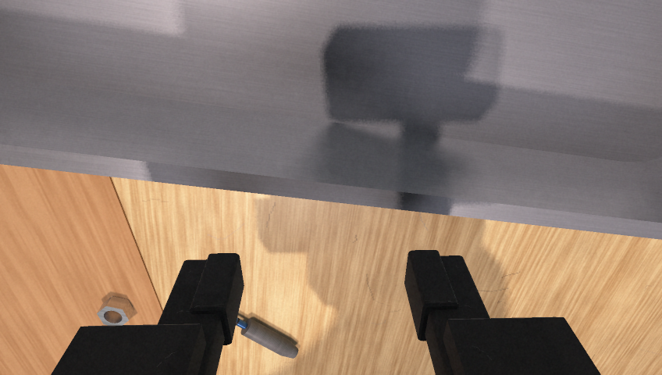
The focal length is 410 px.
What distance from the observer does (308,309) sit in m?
0.208

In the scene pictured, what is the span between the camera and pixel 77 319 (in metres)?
0.204

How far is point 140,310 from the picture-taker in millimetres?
202

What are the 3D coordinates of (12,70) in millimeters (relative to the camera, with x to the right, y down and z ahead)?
(-110, -40, 140)

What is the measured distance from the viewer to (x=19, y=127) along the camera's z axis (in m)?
0.111

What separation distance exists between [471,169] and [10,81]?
0.159 m

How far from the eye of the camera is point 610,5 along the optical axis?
13.8 cm

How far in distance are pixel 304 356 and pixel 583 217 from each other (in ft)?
0.532

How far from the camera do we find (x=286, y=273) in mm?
196

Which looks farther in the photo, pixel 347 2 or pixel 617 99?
pixel 617 99

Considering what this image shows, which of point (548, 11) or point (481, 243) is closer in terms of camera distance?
point (548, 11)

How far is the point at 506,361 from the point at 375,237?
4.61 inches

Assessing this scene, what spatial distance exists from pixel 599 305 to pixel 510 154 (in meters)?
0.122

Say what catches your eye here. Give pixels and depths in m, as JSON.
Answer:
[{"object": "nut", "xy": [114, 316], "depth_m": 0.200}, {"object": "plug", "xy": [267, 337], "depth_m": 0.206}]

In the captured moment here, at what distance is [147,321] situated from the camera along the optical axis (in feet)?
0.676

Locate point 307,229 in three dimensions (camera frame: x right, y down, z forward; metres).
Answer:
(-0.011, 0.019, 0.183)

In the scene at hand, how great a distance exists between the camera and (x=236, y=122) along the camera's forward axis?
13.9 centimetres
